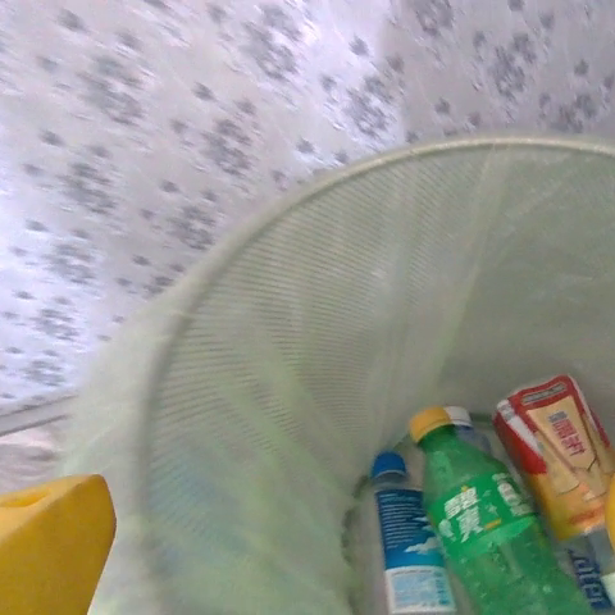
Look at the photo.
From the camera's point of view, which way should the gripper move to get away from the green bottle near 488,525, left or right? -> left
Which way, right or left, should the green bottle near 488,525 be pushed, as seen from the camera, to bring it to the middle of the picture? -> left
